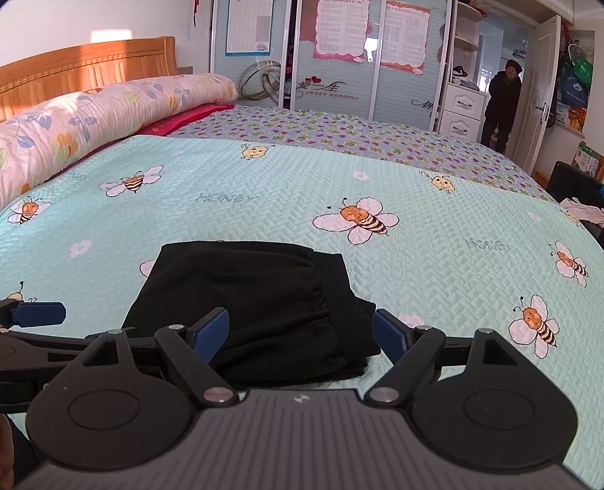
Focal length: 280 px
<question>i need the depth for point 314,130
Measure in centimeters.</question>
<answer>Roughly 110.0 centimeters.</answer>
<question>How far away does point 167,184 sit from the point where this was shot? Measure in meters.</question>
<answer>The depth is 0.611 meters.</answer>
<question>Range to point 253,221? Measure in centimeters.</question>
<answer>Estimated at 51.1 centimeters.</answer>
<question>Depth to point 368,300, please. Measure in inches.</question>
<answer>Its depth is about 14.5 inches.</answer>
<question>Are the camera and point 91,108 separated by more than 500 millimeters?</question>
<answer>Yep.</answer>
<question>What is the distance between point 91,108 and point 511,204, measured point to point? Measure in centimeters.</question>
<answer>136.7 centimeters or so.</answer>
